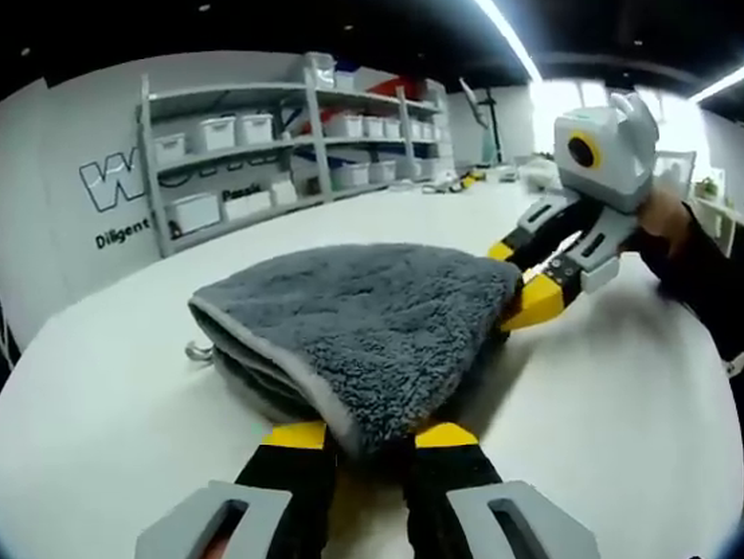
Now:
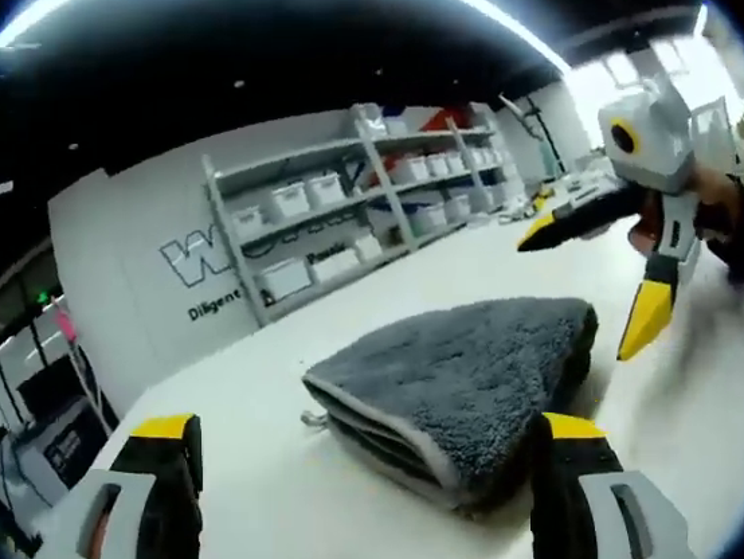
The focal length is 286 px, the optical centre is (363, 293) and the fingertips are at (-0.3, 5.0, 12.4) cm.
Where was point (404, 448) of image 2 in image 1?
[297, 396]
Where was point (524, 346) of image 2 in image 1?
[452, 293]
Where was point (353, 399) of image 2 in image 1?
[241, 328]
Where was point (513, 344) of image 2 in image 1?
[440, 289]
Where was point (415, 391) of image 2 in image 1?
[312, 324]
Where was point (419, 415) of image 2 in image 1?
[316, 354]
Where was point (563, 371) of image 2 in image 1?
[488, 332]
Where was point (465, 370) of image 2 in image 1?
[375, 307]
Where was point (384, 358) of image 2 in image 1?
[282, 285]
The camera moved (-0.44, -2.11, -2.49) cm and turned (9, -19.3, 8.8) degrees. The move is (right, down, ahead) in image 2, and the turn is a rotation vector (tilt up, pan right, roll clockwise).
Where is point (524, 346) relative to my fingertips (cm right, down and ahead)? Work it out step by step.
Same point in image 1: (452, 293)
Lens distortion: too large to triangulate
Depth by eye ≈ 14.4 cm
Right of the camera ≈ 9.3 cm
Down from the camera ≈ 3.0 cm
Offset = (right, down, depth) - fingertips = (9.3, 3.0, 14.4) - (-0.3, 5.0, 12.4) = (9.6, -2.0, 2.0) cm
Between the fingers? no
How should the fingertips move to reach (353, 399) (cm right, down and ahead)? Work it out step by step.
Same point in image 1: (241, 328)
Lens distortion: too large to triangulate
Depth by eye ≈ 17.3 cm
Right of the camera ≈ -0.6 cm
Down from the camera ≈ 6.7 cm
Offset = (right, down, depth) - fingertips = (-0.6, 6.7, 17.3) - (-0.3, 5.0, 12.4) = (-0.3, 1.7, 4.9) cm
Between the fingers? no
